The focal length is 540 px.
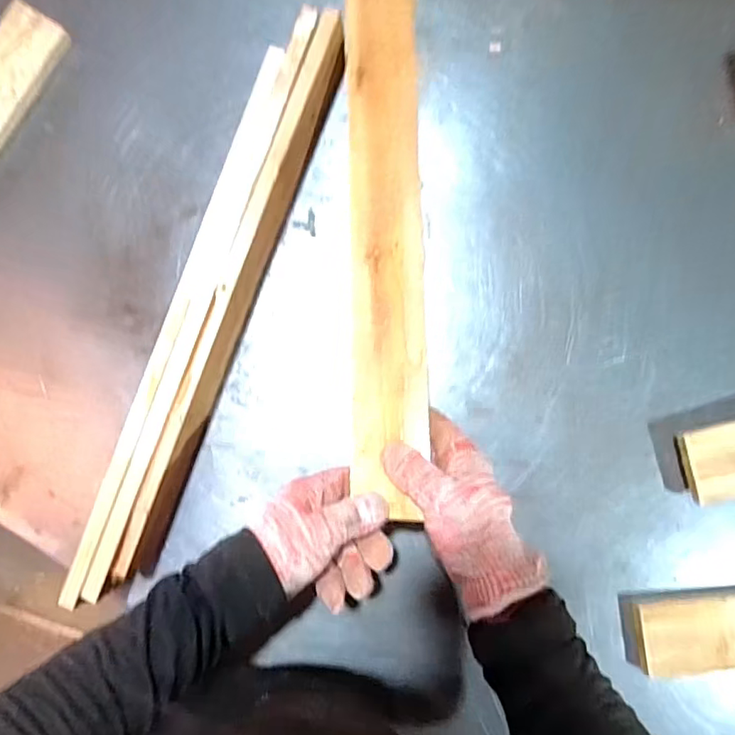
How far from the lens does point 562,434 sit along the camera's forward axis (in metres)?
0.486

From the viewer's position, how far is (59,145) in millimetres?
519

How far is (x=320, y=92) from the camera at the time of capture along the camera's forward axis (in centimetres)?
48.3

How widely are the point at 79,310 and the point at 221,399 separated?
15.7cm

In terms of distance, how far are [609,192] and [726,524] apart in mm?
309

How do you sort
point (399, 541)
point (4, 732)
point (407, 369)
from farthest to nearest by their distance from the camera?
point (399, 541) → point (407, 369) → point (4, 732)

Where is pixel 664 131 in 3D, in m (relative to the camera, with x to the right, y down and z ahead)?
(0.265, -0.210, 0.508)

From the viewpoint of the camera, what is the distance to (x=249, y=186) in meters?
0.453

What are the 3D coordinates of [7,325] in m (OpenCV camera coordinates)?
(-0.343, -0.039, 0.504)

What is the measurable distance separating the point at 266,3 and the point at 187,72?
0.330ft

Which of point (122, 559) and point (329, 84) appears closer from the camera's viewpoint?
point (122, 559)

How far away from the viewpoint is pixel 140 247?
51.0 cm

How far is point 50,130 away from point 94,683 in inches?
19.26

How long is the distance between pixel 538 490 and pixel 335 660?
23.6cm

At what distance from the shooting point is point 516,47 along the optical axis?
515mm

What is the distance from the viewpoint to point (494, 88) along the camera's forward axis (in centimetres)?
51.6

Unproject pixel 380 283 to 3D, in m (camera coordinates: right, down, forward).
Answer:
(0.010, -0.066, 0.432)

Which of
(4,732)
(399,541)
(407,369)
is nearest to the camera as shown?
(4,732)

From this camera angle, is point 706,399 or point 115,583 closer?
point 115,583

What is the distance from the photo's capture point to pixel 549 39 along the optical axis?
51.5 cm

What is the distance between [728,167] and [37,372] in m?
0.657

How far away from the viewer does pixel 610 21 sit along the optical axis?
0.513m

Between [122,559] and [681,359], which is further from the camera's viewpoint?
[681,359]
